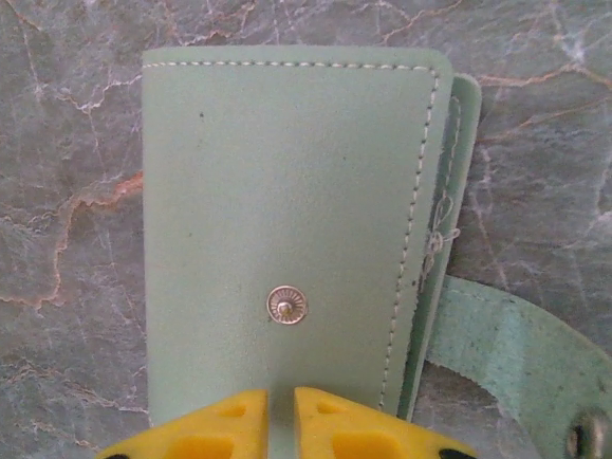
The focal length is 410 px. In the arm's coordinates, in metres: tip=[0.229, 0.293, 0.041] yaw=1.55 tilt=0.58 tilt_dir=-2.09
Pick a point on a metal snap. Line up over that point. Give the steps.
Metal snap: pixel (286, 305)
Going straight down, the gripper lands at: (285, 399)
Gap right in the image ≈ 0.001 m
Gap up in the image ≈ 0.023 m
Image right, in the arm's axes = (cos(yaw), sin(yaw)) = (cos(1.55), sin(1.55)) = (0.021, 1.000)
Image up, in the arm's axes = (-sin(yaw), cos(yaw)) = (-1.000, 0.021)
Move = gap right · image right + gap up · image up = 0.001 · (0.021, 1.000) + 0.023 · (-1.000, 0.021) = (-0.023, 0.001) m
Goal = tip + move = (0.229, 0.293) + (-0.023, 0.001) = (0.206, 0.294) m
Length of the move = √((-0.023)² + 0.001²) = 0.023 m
Lined up before moving (within 0.02 m)? 0.023 ≥ 0.02, so no
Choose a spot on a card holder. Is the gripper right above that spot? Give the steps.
Card holder: pixel (284, 201)
Going straight down, the gripper lands at: (285, 399)
Gap right in the image ≈ 0.000 m
Gap up in the image ≈ 0.046 m
Image right, in the arm's axes = (cos(yaw), sin(yaw)) = (cos(1.55), sin(1.55)) = (0.021, 1.000)
Image up, in the arm's axes = (-sin(yaw), cos(yaw)) = (-1.000, 0.021)
Move = gap right · image right + gap up · image up = 0.000 · (0.021, 1.000) + 0.046 · (-1.000, 0.021) = (-0.046, 0.001) m
Goal = tip + move = (0.229, 0.293) + (-0.046, 0.001) = (0.183, 0.294) m
Length of the move = √((-0.046)² + 0.001²) = 0.046 m
Lined up (within 0.02 m)? 0.046 ≥ 0.02, so no
